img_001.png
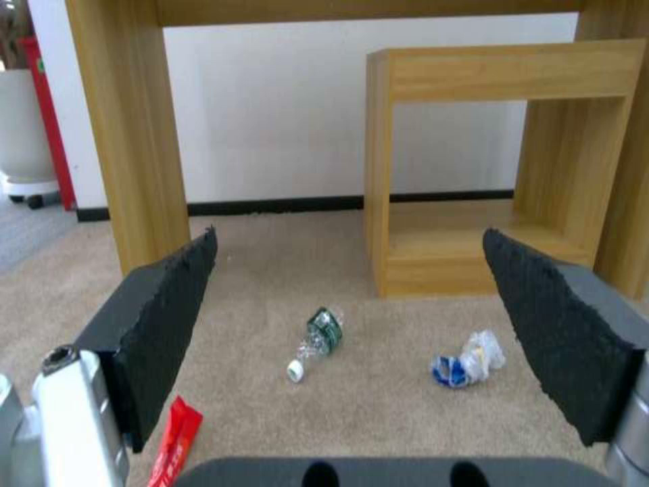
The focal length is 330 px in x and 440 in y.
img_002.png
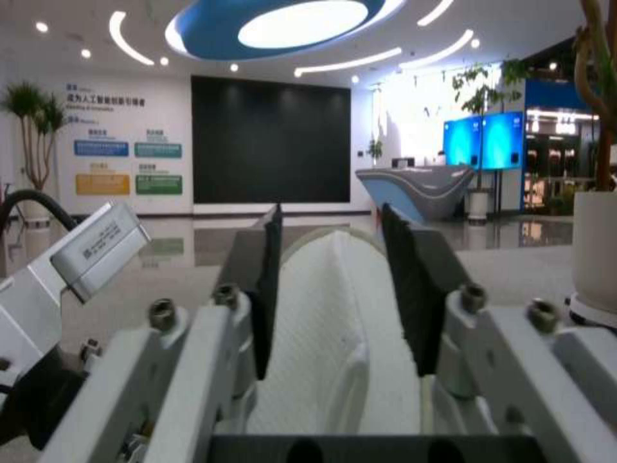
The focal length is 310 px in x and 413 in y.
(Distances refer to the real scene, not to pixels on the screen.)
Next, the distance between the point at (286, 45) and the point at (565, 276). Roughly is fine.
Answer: 4791 millimetres
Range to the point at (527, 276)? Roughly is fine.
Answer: 2253 millimetres
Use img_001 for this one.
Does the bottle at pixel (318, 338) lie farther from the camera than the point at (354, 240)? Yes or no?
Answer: No
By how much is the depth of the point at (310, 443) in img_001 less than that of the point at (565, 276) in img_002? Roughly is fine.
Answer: 1723 millimetres
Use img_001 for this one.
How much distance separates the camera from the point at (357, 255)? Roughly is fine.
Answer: 1083 millimetres
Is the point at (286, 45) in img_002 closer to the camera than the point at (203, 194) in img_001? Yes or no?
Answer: No
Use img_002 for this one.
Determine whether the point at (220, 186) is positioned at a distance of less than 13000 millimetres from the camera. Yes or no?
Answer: Yes
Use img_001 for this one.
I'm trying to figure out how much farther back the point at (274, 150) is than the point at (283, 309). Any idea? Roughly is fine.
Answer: 502 millimetres
